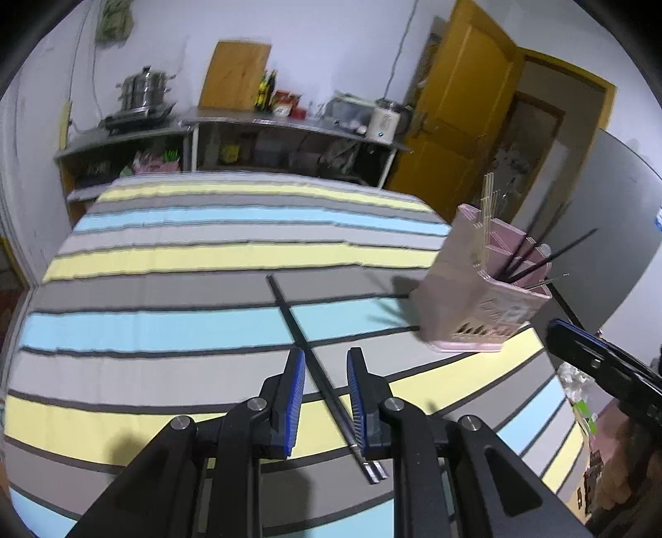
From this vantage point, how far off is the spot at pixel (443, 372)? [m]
Approximately 0.245 meters
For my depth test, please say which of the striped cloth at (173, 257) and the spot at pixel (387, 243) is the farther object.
The spot at pixel (387, 243)
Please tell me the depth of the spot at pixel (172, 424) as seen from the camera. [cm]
Approximately 6.0 centimeters
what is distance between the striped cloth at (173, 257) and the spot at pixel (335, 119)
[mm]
Approximately 1383 millimeters
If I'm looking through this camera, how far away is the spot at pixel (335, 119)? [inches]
Approximately 48.8 inches
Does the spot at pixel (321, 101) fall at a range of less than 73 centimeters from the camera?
No
